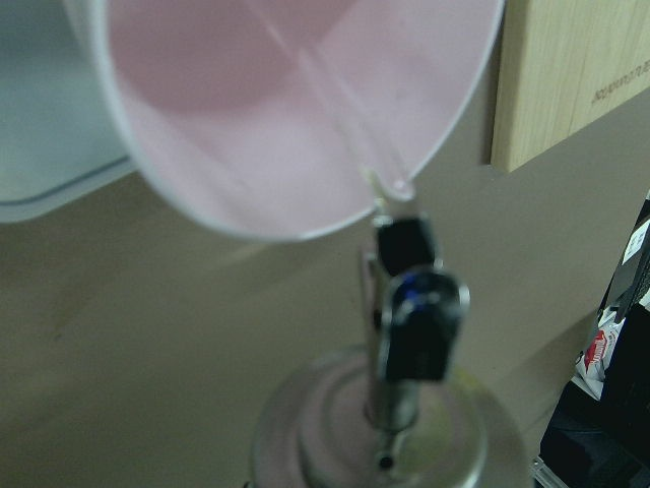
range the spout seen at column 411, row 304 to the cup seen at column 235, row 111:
7.0 centimetres
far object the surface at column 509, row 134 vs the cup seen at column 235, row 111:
the surface at column 509, row 134
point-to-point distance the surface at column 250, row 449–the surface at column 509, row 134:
30.2 centimetres
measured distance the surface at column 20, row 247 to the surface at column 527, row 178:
35.2 centimetres
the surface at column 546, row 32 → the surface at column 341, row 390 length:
23.8 centimetres
